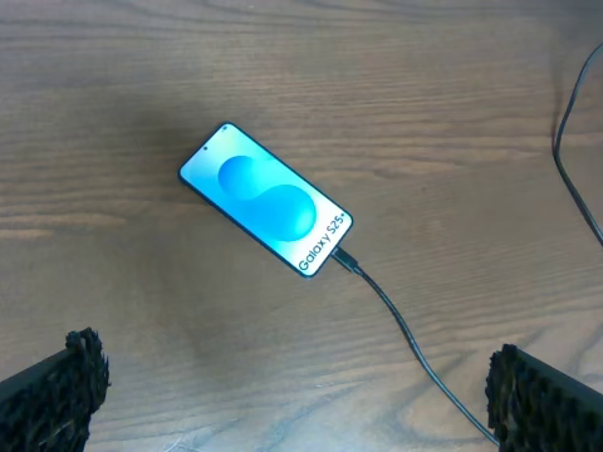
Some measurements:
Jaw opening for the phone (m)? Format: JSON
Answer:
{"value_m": 0.073}
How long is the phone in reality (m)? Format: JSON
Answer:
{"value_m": 0.155}
